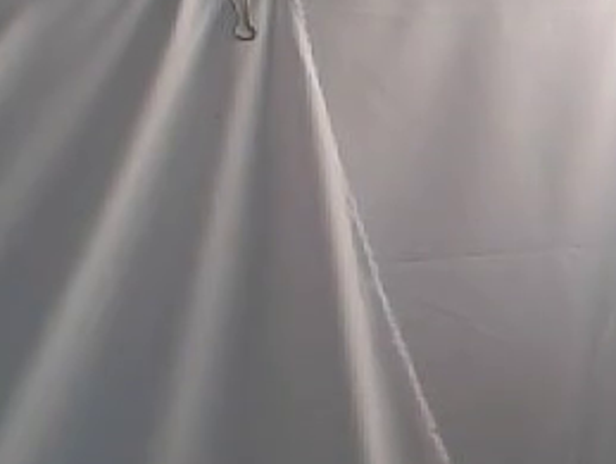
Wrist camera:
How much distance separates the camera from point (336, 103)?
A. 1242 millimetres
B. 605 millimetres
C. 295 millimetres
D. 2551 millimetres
B
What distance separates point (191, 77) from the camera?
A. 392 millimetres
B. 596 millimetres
B
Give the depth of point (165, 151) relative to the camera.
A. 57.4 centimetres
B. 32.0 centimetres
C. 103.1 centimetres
A
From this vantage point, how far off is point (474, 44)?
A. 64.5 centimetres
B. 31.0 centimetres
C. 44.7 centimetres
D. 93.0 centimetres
A
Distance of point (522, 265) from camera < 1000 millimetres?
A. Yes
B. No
A
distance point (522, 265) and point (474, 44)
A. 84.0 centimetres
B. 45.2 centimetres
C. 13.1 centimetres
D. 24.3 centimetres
C
